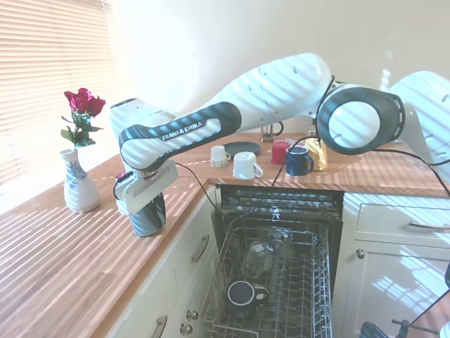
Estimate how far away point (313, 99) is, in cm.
47.8
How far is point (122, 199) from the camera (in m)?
0.653
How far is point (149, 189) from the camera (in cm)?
71.4
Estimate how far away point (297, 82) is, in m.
0.463
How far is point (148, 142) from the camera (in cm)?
52.4
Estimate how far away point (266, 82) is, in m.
0.480
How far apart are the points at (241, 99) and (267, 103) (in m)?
0.046
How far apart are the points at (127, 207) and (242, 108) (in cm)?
36.8
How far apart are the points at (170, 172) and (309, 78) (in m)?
0.463
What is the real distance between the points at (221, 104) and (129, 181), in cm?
32.4
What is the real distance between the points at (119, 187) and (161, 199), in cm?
14.5
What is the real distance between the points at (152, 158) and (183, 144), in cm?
7.3
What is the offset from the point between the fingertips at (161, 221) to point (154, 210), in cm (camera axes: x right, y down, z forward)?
-1.0, -3.6, -4.0
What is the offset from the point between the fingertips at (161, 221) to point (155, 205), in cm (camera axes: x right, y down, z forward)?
-0.7, -5.2, -4.5
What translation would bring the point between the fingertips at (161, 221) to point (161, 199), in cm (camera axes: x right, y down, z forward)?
0.6, -6.5, -2.6
